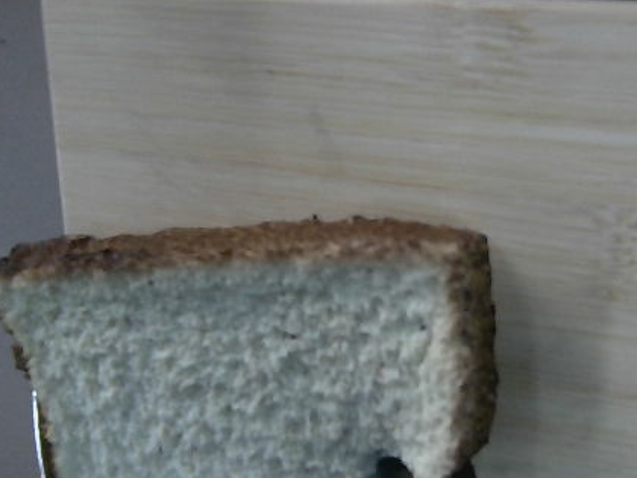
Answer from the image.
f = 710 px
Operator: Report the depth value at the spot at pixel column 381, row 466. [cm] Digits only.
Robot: 15.1
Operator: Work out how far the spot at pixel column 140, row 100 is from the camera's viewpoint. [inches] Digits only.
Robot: 6.6
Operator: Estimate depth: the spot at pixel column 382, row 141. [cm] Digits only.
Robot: 15.1
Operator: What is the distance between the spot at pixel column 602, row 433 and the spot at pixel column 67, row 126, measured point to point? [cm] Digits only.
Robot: 14.4
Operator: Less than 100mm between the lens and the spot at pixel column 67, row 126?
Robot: No.
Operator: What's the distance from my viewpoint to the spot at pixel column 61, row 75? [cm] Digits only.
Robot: 17.3
